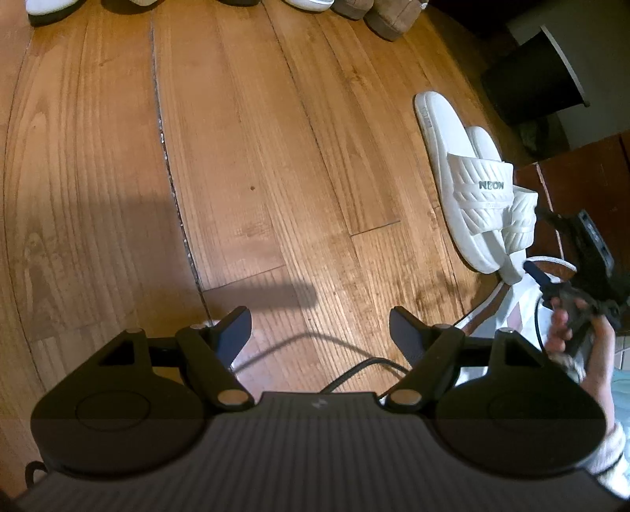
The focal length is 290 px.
How much distance lies between the surface at column 197, row 38 and the surface at column 460, row 294, point to point? Roughly is fine.
=> 17 inches
How far is the surface at column 554, row 297 from the surface at column 446, row 65? Roughly is fine.
=> 20 inches
what is distance of the surface at column 554, row 297 to the camera
Roughly is fine.
=> 10 inches
The surface at column 446, row 65 or the surface at column 154, row 192: which one is farther away from the camera?
=> the surface at column 446, row 65
Which one is less deep in the scene, the surface at column 460, row 294 or the surface at column 347, row 230?
=> the surface at column 347, row 230
